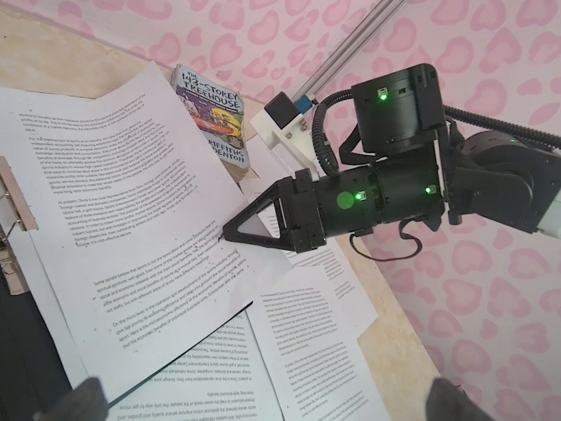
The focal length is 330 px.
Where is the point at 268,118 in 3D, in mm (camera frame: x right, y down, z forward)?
(-14, -85, 331)

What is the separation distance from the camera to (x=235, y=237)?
1.139 feet

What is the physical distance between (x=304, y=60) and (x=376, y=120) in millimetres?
587

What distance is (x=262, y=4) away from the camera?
24.50 inches

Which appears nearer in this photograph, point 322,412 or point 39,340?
point 39,340

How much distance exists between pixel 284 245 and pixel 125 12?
1.448 feet

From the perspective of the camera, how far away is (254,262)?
1.179ft

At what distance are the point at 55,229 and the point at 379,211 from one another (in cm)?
29.0

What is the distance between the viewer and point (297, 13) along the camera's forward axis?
26.93 inches

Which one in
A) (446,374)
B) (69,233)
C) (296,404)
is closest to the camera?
(69,233)

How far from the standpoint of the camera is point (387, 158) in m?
0.32

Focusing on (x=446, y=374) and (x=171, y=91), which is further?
(x=446, y=374)

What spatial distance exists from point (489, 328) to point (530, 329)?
0.220ft

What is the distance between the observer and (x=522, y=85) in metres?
0.67

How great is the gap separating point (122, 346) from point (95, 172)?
0.18 metres

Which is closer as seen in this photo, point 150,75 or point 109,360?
point 109,360

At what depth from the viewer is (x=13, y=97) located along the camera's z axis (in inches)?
12.92

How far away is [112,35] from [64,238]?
0.38 m

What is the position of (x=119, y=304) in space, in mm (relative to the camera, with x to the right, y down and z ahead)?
(-145, 78, 294)

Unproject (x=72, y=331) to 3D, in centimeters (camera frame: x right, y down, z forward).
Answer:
(-16.4, 8.9, 25.6)

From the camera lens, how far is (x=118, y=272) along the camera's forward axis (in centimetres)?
31.0

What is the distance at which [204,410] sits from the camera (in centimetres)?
30.4

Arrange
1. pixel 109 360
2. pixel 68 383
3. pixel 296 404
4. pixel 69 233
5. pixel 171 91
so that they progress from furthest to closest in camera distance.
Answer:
pixel 171 91 > pixel 296 404 > pixel 69 233 > pixel 109 360 > pixel 68 383
